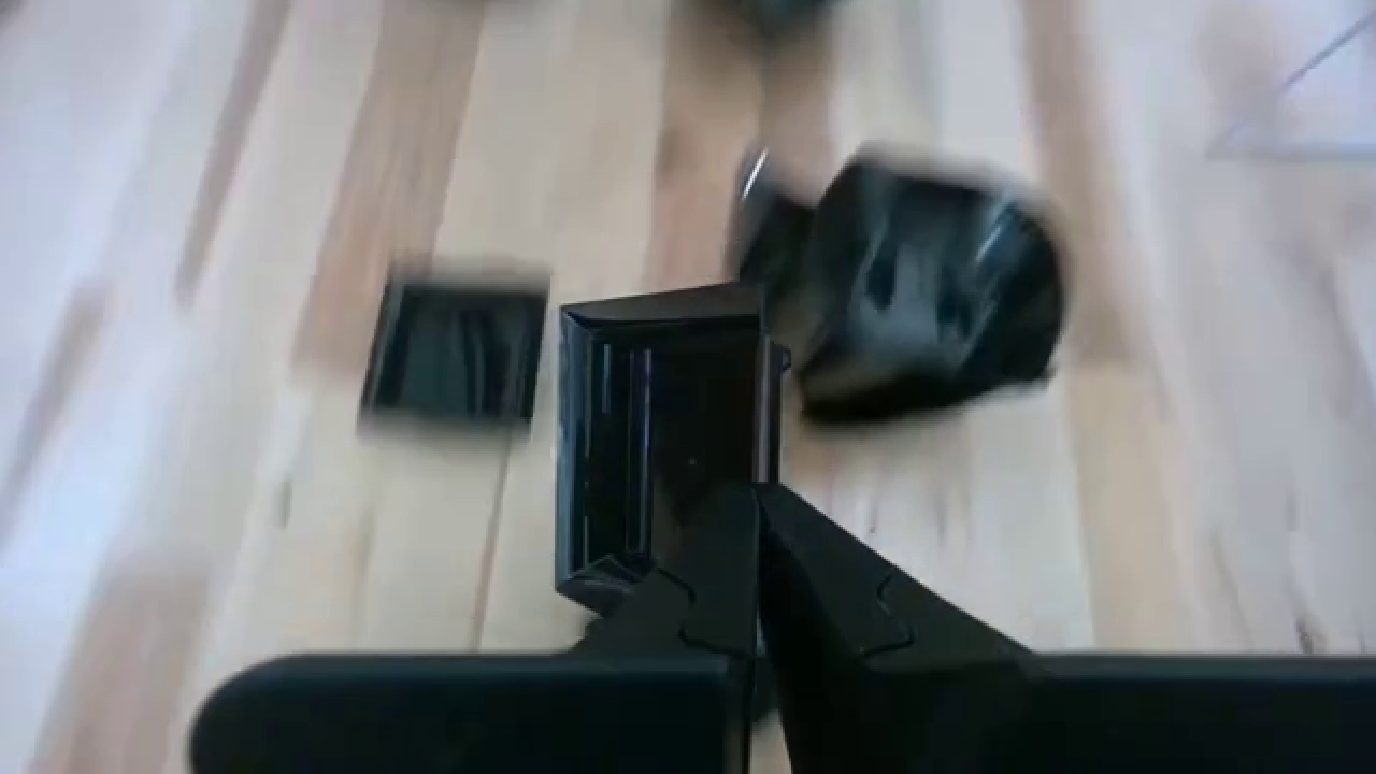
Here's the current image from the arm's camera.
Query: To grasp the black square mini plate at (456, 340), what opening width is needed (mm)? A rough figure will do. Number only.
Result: 61
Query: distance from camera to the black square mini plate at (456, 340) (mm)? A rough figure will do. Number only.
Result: 268
